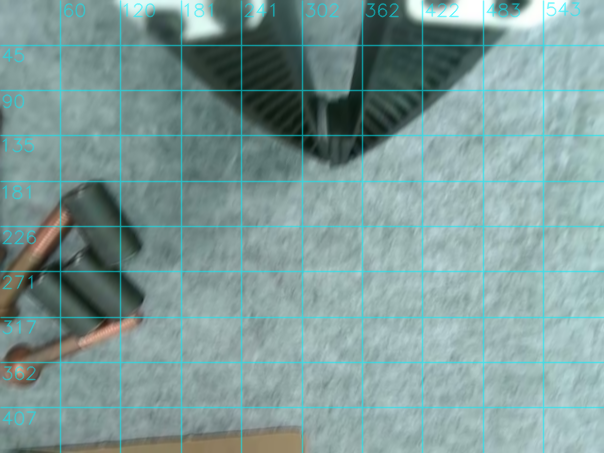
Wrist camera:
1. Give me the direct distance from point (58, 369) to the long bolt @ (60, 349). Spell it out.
Three centimetres
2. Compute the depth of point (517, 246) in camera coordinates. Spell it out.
Twenty centimetres
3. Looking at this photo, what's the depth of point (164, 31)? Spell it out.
Eight centimetres
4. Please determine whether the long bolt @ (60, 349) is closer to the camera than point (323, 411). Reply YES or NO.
YES
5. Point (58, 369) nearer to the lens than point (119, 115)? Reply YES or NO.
NO
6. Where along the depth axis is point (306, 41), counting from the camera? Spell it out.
Sixteen centimetres
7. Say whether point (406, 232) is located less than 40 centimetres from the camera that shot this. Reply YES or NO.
YES
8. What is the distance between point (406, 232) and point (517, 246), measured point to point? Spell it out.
Five centimetres
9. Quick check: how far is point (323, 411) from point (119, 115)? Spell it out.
Nineteen centimetres
